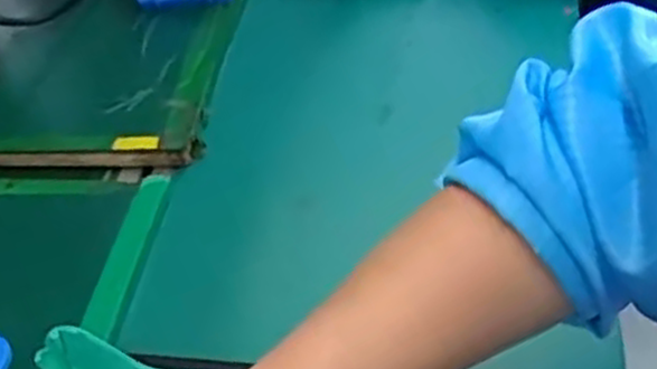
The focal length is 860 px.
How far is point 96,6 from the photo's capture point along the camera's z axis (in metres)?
0.794

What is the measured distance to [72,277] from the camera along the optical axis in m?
0.565

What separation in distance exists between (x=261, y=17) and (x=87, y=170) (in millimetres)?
232

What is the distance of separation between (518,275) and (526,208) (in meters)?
0.027

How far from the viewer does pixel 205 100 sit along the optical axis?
26.27 inches

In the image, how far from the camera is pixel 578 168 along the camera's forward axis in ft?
1.132

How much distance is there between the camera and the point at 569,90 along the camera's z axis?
35.5cm

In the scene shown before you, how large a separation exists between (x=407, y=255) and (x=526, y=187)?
0.177 feet

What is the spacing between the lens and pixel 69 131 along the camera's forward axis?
641 mm

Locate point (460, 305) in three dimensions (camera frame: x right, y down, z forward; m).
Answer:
(0.052, 0.048, 0.339)

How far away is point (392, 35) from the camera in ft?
2.500

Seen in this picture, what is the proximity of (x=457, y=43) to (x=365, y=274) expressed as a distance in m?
0.440

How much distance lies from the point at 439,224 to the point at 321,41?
417 mm

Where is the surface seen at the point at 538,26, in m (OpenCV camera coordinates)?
(0.182, -0.136, 0.769)

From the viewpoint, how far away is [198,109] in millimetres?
659

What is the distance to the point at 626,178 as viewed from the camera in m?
0.342

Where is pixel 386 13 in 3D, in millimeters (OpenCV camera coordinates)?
(52, -151, 790)
